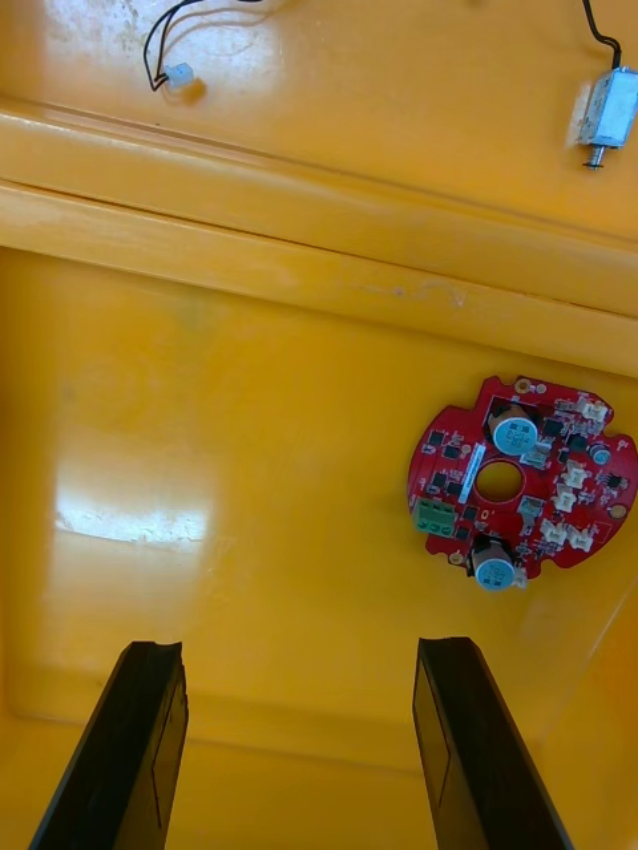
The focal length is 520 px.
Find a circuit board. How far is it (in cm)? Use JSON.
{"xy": [524, 485], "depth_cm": 21.3}
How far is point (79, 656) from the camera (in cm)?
27.2
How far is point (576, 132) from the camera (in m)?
0.172
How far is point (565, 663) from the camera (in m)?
0.267
